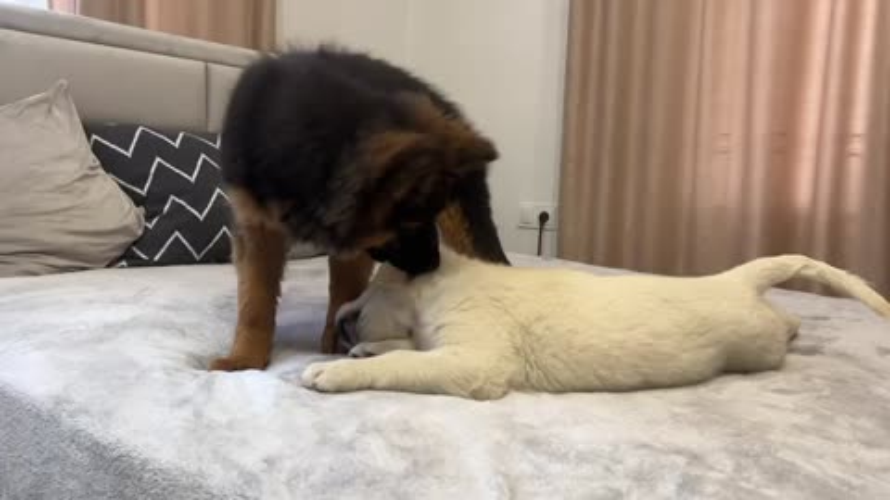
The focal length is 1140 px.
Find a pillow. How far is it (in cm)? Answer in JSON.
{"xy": [173, 193], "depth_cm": 197.9}
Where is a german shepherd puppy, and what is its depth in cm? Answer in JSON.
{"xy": [345, 180], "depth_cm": 115.9}
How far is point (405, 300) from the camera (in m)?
1.281
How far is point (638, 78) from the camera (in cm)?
253.7
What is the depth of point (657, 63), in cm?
249.5
